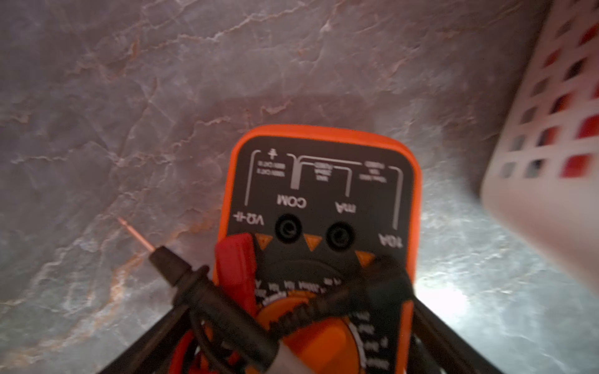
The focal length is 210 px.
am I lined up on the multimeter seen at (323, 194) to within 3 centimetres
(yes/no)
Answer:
no
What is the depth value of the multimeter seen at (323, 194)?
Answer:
About 7.3 centimetres from the camera.
